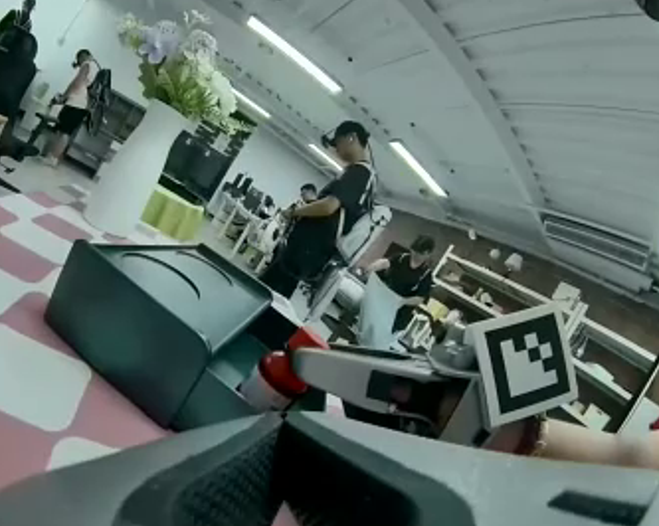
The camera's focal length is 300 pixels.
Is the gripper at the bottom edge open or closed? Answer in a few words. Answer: It looks closed.
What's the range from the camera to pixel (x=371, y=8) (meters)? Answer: 2.21 m
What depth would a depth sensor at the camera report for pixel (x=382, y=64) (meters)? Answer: 2.90 m
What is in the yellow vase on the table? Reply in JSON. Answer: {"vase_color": "white", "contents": "flowers", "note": "The vase is white, not yellow."}
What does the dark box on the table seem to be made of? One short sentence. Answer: It seems to be made of plastic.
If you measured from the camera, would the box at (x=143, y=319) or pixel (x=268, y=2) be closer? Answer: the box at (x=143, y=319)
